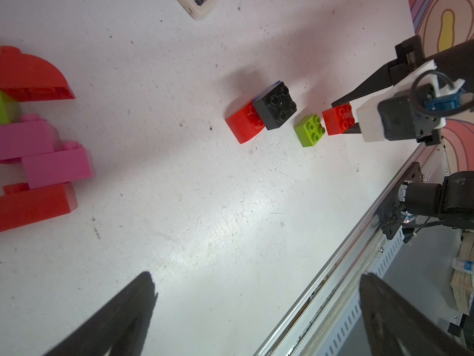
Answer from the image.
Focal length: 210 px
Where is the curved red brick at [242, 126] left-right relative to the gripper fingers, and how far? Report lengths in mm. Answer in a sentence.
To be in line with the curved red brick at [242, 126], the fingertips should slide 12 millimetres to the left.
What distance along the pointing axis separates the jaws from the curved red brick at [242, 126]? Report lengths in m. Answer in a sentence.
The fingertips would draw level with the curved red brick at [242, 126] after a forward move of 0.160 metres.
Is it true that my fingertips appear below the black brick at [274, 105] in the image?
Yes.
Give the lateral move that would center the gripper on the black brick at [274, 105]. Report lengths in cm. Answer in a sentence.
Lining my fingers up with the black brick at [274, 105] takes a sideways move of 2.0 centimetres to the right.
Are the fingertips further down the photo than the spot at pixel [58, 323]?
No.
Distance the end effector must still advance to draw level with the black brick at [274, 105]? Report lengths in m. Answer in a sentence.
The gripper's remaining advance to be level with the black brick at [274, 105] is 0.145 metres.
